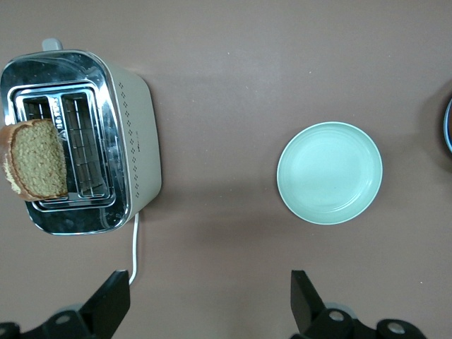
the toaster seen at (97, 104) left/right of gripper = left
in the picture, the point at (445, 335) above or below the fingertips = below
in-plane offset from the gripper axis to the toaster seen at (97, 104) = left: 16.0 centimetres and up: 13.4 centimetres
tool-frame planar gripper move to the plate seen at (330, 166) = right: 20.8 centimetres and up: 4.2 centimetres
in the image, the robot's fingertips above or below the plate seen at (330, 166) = below
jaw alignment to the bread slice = left: 23.9 centimetres and up: 5.7 centimetres
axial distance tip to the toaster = 20.3 centimetres
